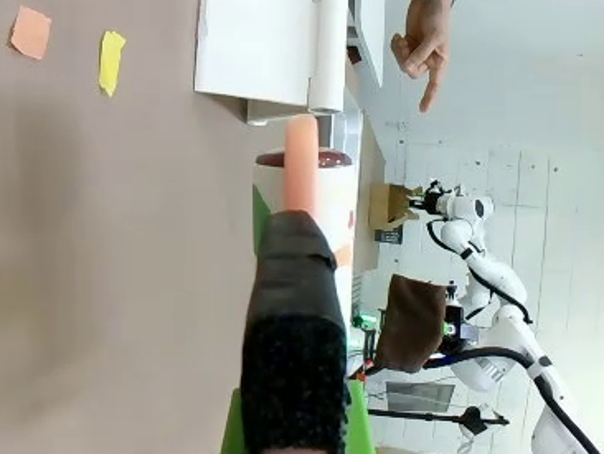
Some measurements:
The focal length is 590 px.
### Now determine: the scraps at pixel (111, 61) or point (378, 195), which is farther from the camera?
point (378, 195)

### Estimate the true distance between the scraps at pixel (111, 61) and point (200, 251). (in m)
0.18

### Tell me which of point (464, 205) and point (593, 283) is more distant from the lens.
point (593, 283)

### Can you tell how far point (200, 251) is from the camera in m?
0.43

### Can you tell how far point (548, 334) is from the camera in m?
4.09

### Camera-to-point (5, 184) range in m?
0.22

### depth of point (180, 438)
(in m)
0.41

